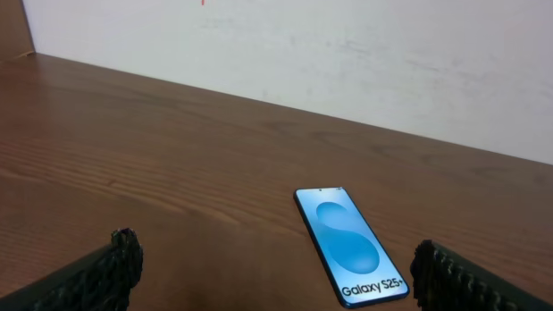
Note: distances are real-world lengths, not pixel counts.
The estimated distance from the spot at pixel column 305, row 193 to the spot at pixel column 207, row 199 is 4.7 in.
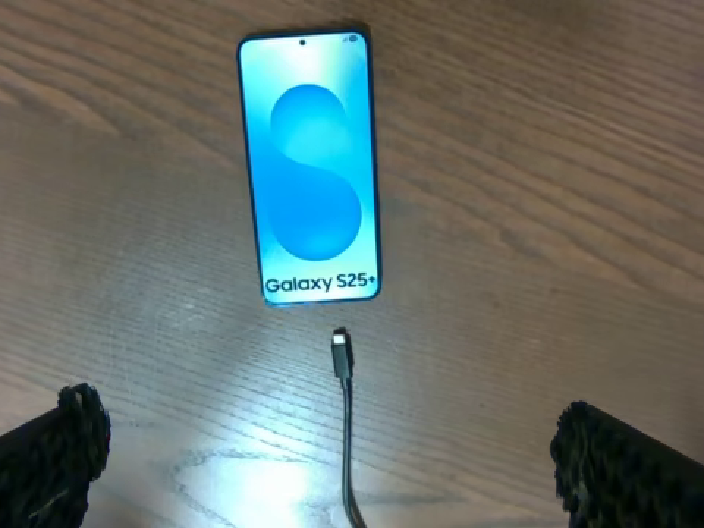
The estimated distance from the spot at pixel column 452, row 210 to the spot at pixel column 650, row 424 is 8.3 in.
